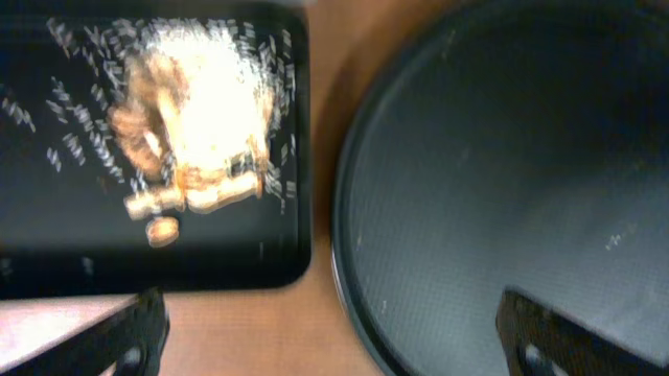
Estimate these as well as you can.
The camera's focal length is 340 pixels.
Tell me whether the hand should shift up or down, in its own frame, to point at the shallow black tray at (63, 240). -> To aim directly at the shallow black tray at (63, 240), the end effector must shift, in its own frame, down.
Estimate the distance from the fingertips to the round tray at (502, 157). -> The round tray at (502, 157) sits 219 millimetres from the gripper's fingertips.
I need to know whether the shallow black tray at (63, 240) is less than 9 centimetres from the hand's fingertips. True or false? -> false
